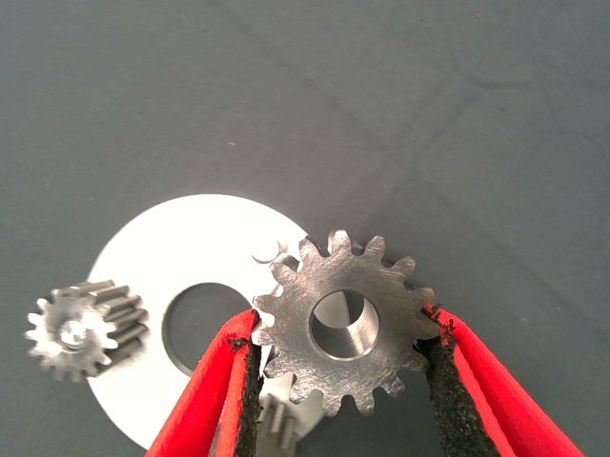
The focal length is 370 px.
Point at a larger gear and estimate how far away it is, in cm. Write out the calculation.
Pixel: (356, 359)
Edges: (285, 260), (401, 381)
Size in pixels = sqrt((401 - 285)^2 + (381 - 260)^2) = 168 px
True size ≈ 3.7 cm
Depth = focal length * true size / size in pixels = 370 * 3.7 / 168 = 8.1 cm
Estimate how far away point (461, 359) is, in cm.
7.3
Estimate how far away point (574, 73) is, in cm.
18.4
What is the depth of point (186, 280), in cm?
18.4
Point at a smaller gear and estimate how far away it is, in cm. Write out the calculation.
Pixel: (90, 327)
Edges: (75, 285), (98, 373)
Size in pixels = sqrt((98 - 75)^2 + (373 - 285)^2) = 91 px
True size ≈ 4.0 cm
Depth = focal length * true size / size in pixels = 370 * 4.0 / 91 = 16.3 cm
